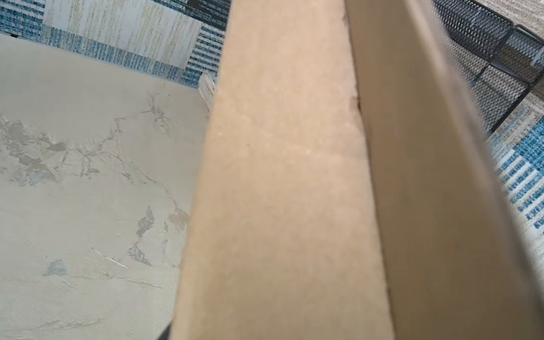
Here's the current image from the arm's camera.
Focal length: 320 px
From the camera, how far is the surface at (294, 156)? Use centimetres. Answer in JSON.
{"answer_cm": 9.0}
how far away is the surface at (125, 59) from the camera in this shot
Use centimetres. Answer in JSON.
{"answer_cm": 66.1}
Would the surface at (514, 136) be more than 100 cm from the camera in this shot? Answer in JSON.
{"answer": false}
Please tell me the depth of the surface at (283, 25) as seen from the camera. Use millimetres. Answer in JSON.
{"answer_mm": 115}
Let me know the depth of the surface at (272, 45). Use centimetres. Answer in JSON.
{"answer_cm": 11.0}
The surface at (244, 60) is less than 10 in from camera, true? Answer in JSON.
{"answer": true}
